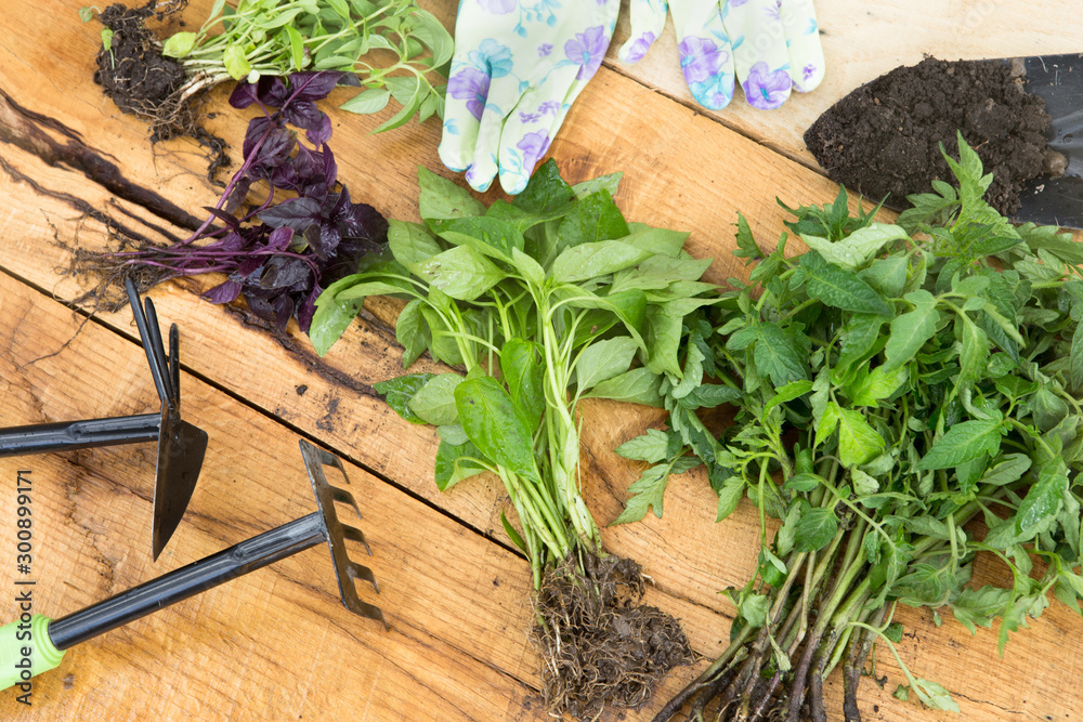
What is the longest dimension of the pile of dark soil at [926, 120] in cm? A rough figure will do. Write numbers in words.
eleven centimetres
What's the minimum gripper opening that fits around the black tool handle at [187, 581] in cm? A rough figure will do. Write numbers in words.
one centimetre
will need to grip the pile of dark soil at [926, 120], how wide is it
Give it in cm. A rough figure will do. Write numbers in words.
six centimetres
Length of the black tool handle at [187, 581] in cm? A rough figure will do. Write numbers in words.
twelve centimetres
